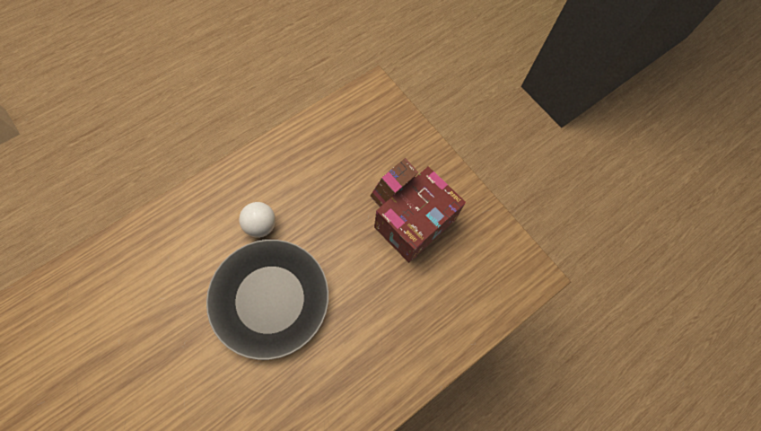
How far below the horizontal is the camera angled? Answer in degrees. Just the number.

69

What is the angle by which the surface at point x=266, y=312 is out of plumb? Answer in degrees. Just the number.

90

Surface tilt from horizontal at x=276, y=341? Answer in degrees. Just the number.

26

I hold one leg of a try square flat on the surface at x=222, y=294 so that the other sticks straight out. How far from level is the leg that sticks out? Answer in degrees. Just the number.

61

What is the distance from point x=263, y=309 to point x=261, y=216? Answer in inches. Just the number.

6.4

